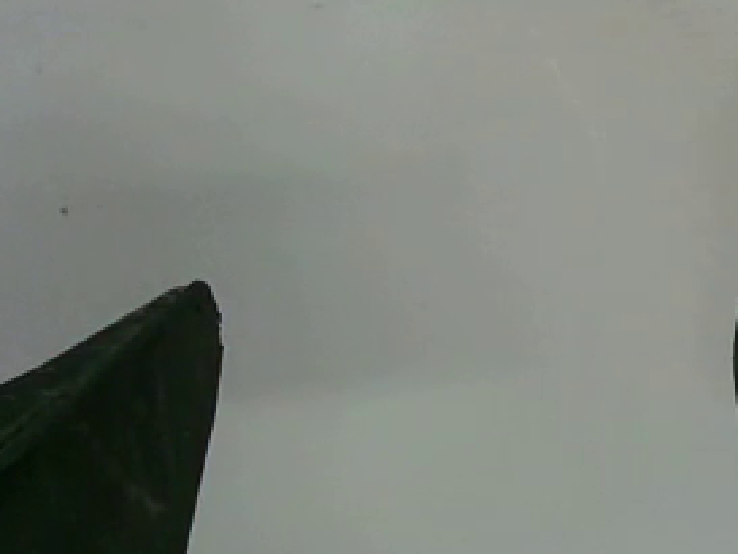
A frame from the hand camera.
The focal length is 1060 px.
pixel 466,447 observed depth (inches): 14.1
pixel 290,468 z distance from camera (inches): 14.7
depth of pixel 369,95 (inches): 13.1
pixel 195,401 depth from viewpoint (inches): 5.7
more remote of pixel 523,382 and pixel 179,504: pixel 523,382
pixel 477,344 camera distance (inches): 13.7
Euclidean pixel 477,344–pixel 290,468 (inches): 3.1
